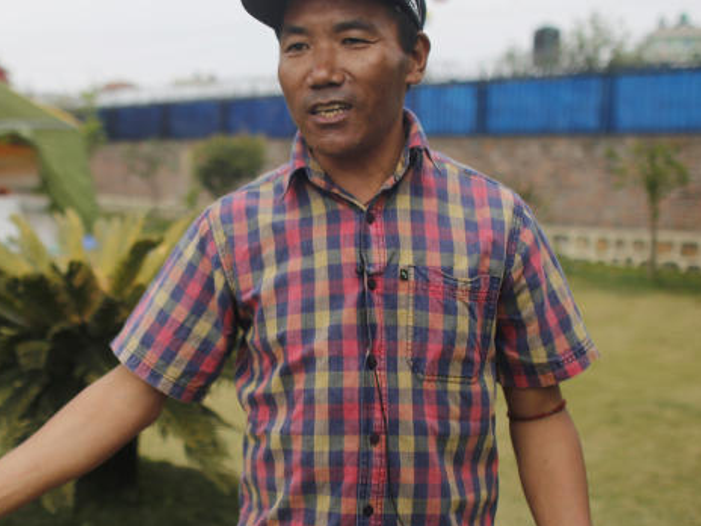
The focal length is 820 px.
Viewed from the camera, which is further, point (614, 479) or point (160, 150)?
point (160, 150)

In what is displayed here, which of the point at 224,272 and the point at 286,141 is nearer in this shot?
the point at 224,272

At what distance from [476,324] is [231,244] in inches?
19.1

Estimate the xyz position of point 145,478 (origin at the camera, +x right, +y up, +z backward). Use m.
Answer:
(-0.98, -1.03, -3.78)

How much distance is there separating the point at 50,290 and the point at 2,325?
15.5 inches

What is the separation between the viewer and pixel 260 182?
1.67 meters

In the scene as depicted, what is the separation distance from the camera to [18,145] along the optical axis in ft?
49.5

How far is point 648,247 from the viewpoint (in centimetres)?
1486

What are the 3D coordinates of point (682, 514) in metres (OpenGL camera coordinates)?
(1.69, -1.31, -4.47)

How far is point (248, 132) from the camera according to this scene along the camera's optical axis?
71.2 feet

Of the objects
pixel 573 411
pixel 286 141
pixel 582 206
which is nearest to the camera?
pixel 573 411

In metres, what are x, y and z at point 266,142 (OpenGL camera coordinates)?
(-2.12, 2.95, -20.26)

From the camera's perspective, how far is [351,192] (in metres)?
1.60

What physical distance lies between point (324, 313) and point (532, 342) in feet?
1.38

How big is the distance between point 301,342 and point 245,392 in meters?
0.19

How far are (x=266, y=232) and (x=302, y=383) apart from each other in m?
0.30

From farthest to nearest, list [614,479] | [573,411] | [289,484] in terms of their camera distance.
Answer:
[573,411]
[614,479]
[289,484]

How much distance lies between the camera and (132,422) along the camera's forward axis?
1.58m

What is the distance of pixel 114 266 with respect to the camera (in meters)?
3.73

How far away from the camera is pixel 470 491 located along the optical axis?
155 cm

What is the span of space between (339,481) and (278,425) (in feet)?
0.48

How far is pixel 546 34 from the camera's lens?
20.3 metres

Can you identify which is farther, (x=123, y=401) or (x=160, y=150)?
(x=160, y=150)
